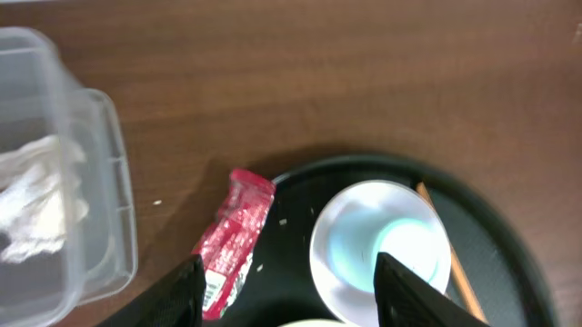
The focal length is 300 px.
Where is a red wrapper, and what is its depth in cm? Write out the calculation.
Pixel: (225, 245)
Edges: (202, 236), (250, 254)
Size in pixels = sqrt((250 - 202)^2 + (254 - 236)^2) = 51 px
Actual size ≈ 4.4 cm
Distance from the camera = focal length * actual size / size in pixels = 300 * 4.4 / 51 = 25.9 cm
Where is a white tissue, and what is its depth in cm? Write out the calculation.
Pixel: (31, 178)
Edges: (42, 138), (42, 252)
Size in pixels = 252 - 138 = 114 px
Actual size ≈ 9.5 cm
Distance from the camera = focal length * actual size / size in pixels = 300 * 9.5 / 114 = 25.0 cm
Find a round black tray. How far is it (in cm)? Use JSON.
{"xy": [277, 301], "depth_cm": 27.1}
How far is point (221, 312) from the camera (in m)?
0.250
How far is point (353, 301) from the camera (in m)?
0.272
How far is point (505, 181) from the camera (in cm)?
33.3
